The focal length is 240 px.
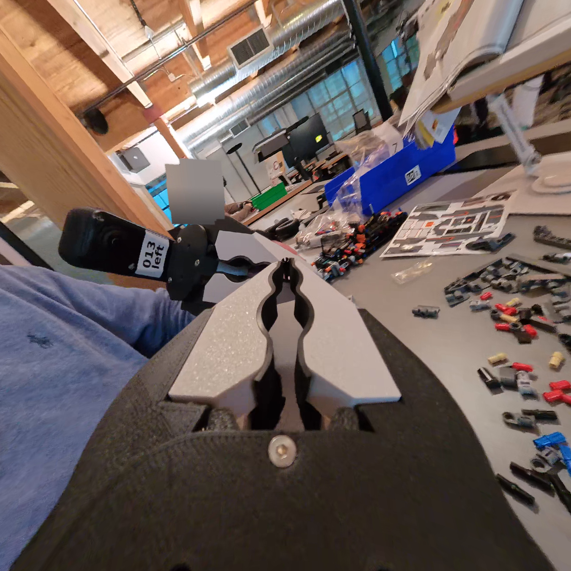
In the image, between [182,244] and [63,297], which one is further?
[63,297]

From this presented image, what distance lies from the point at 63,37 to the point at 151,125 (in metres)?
1.737

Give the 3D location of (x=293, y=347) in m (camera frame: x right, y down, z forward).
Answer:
(0.011, 0.090, 0.348)

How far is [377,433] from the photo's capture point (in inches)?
2.22

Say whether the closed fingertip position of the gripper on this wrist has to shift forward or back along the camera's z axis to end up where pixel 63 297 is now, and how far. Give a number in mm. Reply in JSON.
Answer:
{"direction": "forward", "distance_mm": 174}

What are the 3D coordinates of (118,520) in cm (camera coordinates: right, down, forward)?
(-2.8, 4.0, 4.0)

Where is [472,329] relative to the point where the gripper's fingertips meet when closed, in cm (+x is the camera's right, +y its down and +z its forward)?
(17.6, 5.7, 7.4)

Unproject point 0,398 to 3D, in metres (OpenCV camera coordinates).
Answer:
(-0.230, 0.091, 0.194)

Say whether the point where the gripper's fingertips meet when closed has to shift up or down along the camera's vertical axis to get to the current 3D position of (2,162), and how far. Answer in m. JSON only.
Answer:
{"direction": "up", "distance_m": 0.274}

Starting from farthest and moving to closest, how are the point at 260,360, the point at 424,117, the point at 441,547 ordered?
the point at 424,117
the point at 260,360
the point at 441,547

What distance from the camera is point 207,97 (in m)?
4.183

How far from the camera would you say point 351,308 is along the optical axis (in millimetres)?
95

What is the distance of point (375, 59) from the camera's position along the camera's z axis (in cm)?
94.3

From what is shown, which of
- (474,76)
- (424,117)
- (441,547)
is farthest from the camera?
(424,117)

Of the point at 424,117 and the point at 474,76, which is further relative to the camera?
the point at 424,117

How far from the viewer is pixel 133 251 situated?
0.651ft

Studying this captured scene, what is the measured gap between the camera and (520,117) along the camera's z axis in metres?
2.018

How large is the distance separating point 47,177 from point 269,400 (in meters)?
0.756

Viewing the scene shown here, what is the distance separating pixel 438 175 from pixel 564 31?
399 millimetres

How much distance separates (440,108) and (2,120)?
895 millimetres

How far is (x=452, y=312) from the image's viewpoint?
253 mm

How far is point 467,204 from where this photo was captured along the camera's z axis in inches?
15.81

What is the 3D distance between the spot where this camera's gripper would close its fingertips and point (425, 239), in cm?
33.1

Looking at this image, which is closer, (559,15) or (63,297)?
(559,15)

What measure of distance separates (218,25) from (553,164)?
458.9cm

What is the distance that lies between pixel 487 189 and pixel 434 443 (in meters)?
0.515

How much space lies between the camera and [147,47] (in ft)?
11.405
